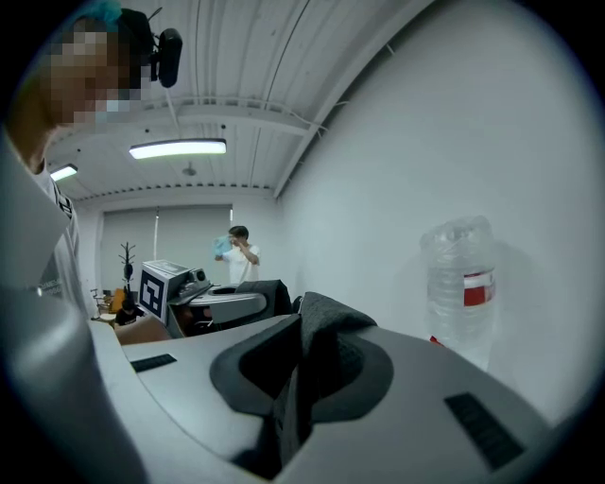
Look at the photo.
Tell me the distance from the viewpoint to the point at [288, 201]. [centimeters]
256.3 cm
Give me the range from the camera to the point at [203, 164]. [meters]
1.833 m
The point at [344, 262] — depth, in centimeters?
123.6 cm
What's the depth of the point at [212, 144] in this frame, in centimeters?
114.9 cm
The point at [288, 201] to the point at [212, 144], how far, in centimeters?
158.2 cm
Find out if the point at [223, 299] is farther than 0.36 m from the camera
Nope
